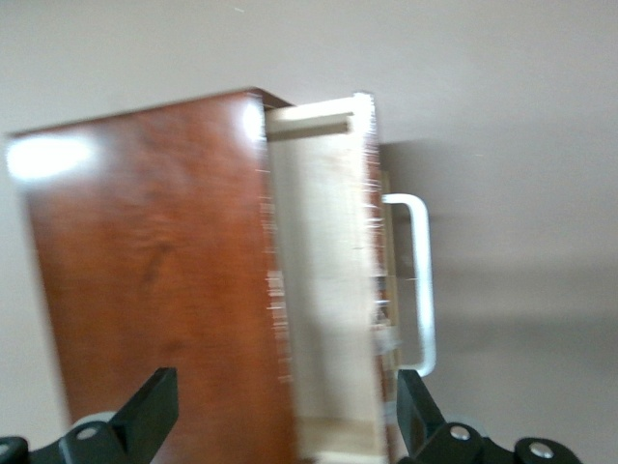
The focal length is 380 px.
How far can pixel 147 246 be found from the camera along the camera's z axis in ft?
1.07

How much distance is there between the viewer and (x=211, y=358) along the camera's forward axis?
32.6 cm

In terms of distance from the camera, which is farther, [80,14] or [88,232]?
[80,14]

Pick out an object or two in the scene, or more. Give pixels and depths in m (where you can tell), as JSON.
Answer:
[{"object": "drawer", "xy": [324, 290], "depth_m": 0.353}, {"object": "handle", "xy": [417, 280]}]

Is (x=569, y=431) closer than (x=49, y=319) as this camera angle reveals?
No

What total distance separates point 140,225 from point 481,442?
1.001ft

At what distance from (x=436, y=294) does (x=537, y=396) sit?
17.0 cm

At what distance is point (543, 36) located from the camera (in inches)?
15.47

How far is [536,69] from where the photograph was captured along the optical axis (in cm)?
39.9

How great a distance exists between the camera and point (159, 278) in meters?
0.33

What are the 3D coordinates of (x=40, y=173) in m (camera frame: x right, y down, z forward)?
(-0.256, -0.059, 0.350)

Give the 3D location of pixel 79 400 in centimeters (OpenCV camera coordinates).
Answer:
(-23.9, 16.9, 38.2)

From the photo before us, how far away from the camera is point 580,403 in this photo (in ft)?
1.43

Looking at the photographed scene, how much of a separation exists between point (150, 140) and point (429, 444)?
0.983ft

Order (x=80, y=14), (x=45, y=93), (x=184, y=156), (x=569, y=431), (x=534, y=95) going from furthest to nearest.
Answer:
1. (x=45, y=93)
2. (x=80, y=14)
3. (x=569, y=431)
4. (x=534, y=95)
5. (x=184, y=156)

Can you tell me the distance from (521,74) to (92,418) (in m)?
0.58

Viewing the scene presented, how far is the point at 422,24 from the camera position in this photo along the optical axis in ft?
1.39

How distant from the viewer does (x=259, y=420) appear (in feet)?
1.06
